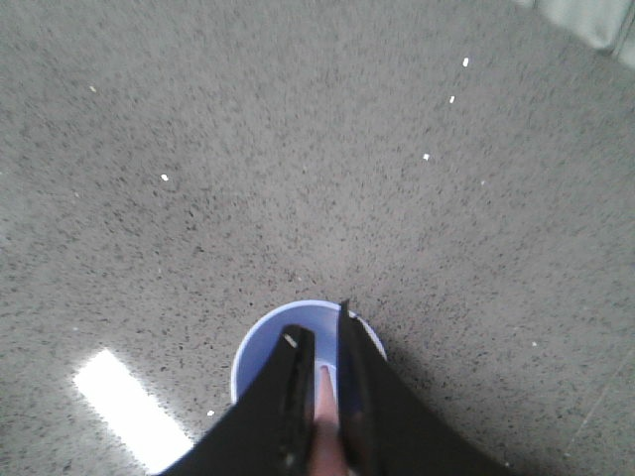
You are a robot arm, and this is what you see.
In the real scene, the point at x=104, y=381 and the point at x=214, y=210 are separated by 14.8 cm, point to point.
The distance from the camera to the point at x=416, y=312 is 36.5 cm.
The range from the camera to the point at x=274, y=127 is 43.3 cm.
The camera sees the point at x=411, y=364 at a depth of 35.0 cm.
